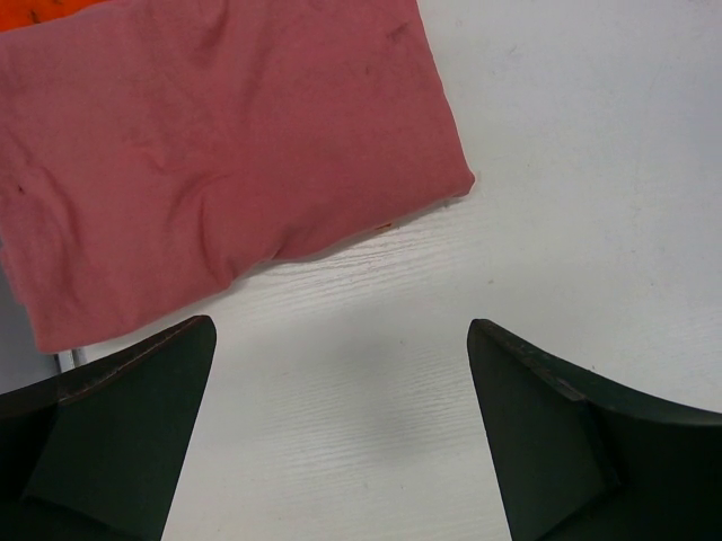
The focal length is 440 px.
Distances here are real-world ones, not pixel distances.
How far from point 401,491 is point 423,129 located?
0.244 meters

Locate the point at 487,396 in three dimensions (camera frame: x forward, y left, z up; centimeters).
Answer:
(12.9, -3.8, -3.5)

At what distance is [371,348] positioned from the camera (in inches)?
12.16

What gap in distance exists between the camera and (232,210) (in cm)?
27.7

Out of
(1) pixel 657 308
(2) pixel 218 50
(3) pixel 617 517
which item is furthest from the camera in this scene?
(1) pixel 657 308

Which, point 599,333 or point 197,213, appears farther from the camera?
point 599,333

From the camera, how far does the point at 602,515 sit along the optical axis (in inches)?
2.93

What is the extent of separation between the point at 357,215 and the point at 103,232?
0.511 feet

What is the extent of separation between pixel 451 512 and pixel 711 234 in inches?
10.45

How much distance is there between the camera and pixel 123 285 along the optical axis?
0.874ft

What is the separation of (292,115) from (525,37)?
0.178 metres

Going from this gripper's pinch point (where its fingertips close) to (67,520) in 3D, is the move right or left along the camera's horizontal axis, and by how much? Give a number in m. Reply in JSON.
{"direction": "left", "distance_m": 0.045}

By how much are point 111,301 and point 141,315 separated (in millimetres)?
19

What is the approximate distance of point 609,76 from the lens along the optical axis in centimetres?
30.8

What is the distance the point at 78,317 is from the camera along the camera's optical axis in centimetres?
25.7

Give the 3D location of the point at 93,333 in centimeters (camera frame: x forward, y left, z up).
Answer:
(26.0, 15.7, -3.3)

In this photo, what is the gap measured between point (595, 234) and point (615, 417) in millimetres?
275

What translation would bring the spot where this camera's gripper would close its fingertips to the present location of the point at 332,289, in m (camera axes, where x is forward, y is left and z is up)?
(0.161, 0.012, 0.009)

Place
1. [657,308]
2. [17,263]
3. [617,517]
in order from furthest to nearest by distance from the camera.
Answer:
[657,308] > [17,263] > [617,517]

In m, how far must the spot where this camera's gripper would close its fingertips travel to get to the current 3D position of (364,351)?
0.164

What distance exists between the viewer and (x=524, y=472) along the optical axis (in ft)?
0.338

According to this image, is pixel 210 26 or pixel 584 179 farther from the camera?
pixel 584 179

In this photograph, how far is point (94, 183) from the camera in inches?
10.57

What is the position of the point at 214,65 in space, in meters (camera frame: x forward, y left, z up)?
(0.277, 0.090, 0.134)

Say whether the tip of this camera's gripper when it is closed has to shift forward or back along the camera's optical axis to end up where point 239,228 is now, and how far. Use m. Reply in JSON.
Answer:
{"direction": "forward", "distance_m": 0.123}

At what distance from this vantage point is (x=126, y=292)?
0.874ft

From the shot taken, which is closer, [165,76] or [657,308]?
[165,76]
